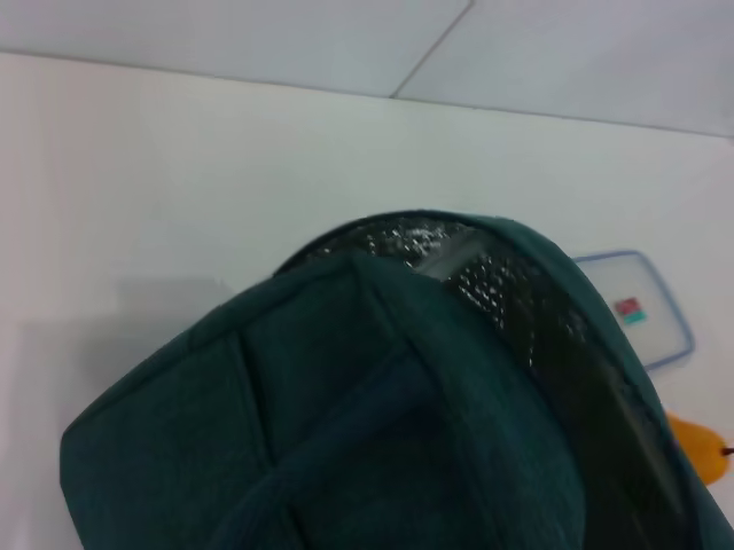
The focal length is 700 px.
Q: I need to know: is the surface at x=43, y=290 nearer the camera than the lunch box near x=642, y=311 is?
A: yes
